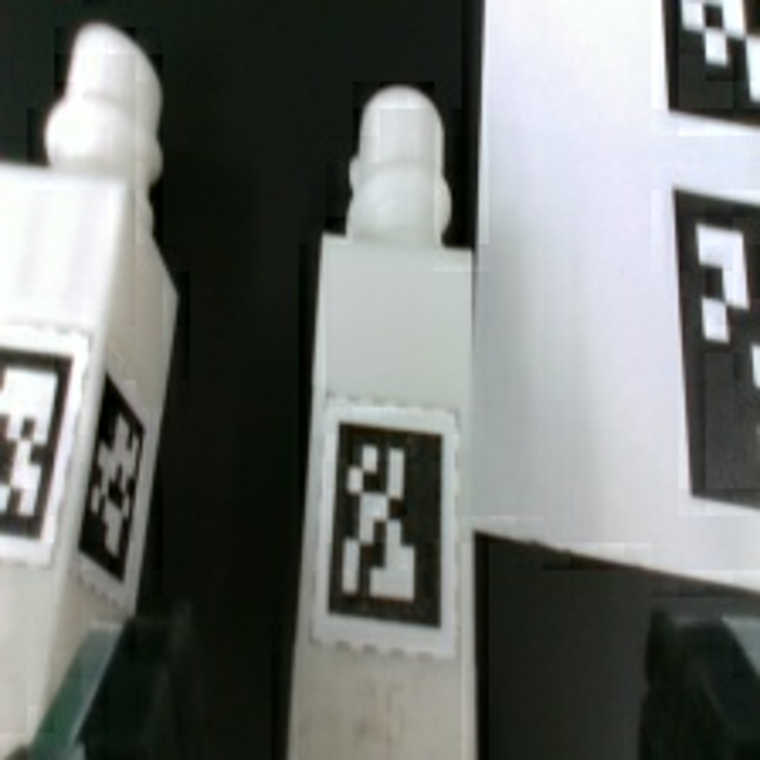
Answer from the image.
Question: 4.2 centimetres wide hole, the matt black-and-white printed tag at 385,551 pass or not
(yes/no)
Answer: Yes

